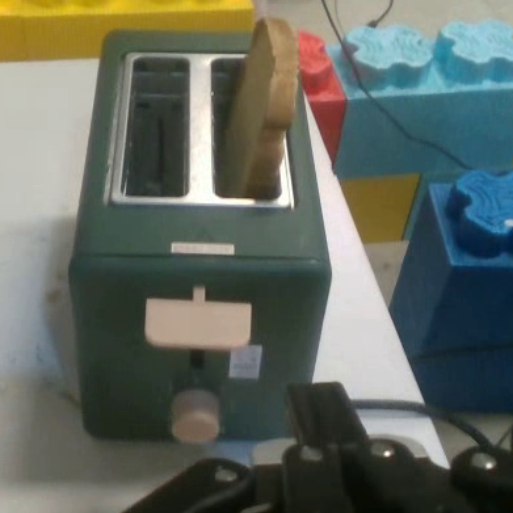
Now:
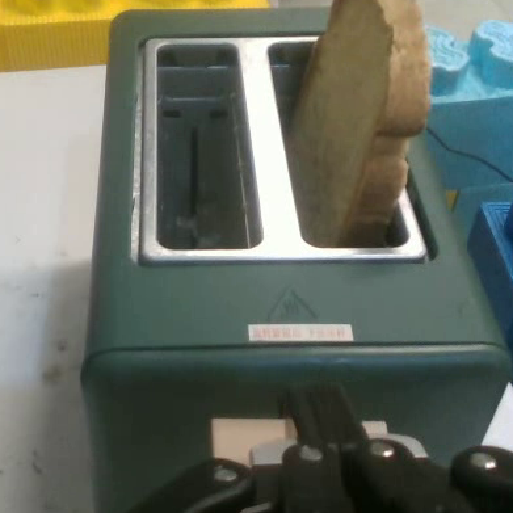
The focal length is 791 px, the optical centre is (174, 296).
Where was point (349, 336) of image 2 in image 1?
[232, 252]
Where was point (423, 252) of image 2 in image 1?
[290, 203]
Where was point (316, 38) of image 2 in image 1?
[244, 56]
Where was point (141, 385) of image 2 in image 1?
[104, 276]
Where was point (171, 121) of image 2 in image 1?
[143, 110]
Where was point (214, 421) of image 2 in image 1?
[148, 300]
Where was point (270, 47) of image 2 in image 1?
[213, 61]
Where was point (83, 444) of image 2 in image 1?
[74, 343]
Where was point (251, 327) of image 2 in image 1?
[173, 244]
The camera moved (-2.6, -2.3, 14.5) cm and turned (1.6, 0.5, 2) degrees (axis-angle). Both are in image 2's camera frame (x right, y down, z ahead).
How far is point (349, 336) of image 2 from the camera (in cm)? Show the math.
In image 1: (232, 252)
Lens distortion: small
Corrected for the turn = (232, 252) rotated by (-1.6, -0.5, -2) degrees = (224, 272)
Disparity in x = 224 - 349 = -125 px
Pixels from centre = 224 - 174 = 50 px
Depth = (focal length × move right - pixels from centre × move ahead) / disparity = (791 × (-2.6) - 50 × 14.5) / (-125) = (-2056.6 - 725) / (-125) = -2781.6 / (-125) = 22.3 cm
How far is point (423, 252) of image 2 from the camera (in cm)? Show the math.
In image 1: (290, 203)
Lens distortion: small
Corrected for the turn = (290, 203) rotated by (-1.6, -0.5, -2) degrees = (280, 222)
Disparity in x = 280 - 423 = -143 px
Pixels from centre = 280 - 174 = 106 px
Depth = (focal length × move right - pixels from centre × move ahead) / disparity = (791 × (-2.6) - 106 × 14.5) / (-143) = (-2056.6 - 1537) / (-143) = -3593.6 / (-143) = 25.1 cm
